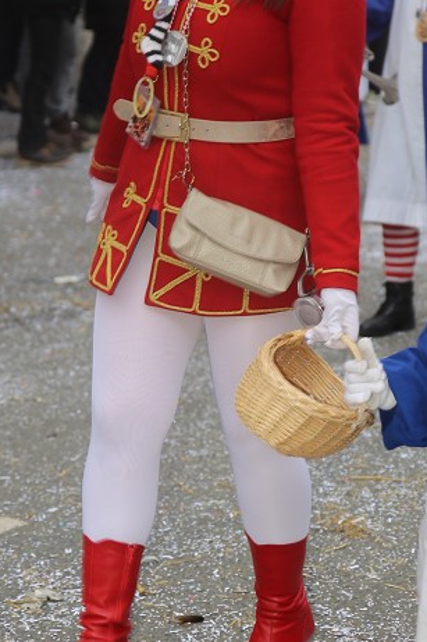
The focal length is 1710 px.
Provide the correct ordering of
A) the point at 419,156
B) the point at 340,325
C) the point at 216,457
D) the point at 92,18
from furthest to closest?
the point at 92,18
the point at 419,156
the point at 216,457
the point at 340,325

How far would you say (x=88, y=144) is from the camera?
37.2 feet

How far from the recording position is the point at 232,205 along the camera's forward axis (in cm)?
364

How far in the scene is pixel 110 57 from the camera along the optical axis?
1144 centimetres

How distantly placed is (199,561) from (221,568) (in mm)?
80

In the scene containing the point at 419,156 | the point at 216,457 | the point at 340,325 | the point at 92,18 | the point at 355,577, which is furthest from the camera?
the point at 92,18

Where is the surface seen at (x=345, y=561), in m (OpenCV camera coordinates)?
(0.37, 0.68, 4.80)

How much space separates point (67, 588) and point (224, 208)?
1416mm

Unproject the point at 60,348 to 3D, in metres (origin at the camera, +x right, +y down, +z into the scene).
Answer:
(-0.61, 0.11, 6.91)

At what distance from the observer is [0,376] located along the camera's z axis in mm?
6518

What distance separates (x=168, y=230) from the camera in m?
3.67

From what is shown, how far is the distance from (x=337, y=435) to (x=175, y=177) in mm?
726

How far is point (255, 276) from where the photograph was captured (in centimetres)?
362

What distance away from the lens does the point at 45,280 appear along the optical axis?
26.2 ft

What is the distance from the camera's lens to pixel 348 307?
11.4 ft

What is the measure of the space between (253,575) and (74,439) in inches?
53.1

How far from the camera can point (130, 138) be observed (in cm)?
383

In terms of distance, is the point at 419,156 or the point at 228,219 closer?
the point at 228,219

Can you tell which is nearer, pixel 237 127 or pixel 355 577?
pixel 237 127

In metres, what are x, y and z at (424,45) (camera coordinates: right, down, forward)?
(0.85, -1.11, 6.89)

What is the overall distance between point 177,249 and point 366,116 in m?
8.49

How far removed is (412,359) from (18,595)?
152 centimetres

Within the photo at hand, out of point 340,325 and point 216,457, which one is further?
point 216,457
